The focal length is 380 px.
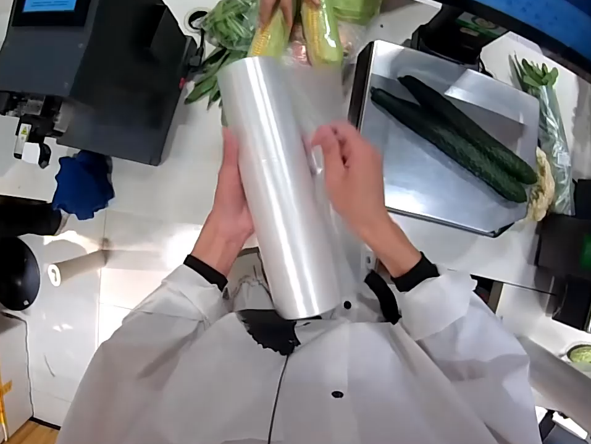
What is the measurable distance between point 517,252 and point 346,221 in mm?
606

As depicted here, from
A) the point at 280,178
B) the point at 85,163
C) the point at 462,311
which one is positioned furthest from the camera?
the point at 85,163

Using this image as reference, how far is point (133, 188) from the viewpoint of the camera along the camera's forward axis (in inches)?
30.73

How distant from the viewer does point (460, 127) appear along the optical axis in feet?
1.90

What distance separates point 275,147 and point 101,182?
0.48m

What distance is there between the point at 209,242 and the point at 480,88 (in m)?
0.55

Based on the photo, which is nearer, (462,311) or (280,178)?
(462,311)

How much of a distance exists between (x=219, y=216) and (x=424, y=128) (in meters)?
0.36

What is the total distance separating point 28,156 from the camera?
39.5 cm

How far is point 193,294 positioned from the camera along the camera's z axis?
0.42 metres

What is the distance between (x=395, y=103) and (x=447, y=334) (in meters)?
0.38

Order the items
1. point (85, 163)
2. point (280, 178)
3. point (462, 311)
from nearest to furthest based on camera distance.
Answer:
point (462, 311) → point (280, 178) → point (85, 163)

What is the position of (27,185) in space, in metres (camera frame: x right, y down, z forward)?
(-0.634, -0.107, 0.739)

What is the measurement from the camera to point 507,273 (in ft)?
2.61

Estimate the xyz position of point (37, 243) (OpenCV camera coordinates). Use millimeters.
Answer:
(-1207, 65, 1482)

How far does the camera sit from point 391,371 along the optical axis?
15.36 inches

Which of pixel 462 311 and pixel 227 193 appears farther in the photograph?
pixel 227 193

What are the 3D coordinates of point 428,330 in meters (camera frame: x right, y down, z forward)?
(0.147, 0.116, 0.388)

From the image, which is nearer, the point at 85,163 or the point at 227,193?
the point at 227,193

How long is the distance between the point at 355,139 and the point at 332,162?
0.122 feet

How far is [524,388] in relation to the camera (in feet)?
1.06

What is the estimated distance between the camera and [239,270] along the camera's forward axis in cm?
57.1

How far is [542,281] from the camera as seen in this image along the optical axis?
0.80m
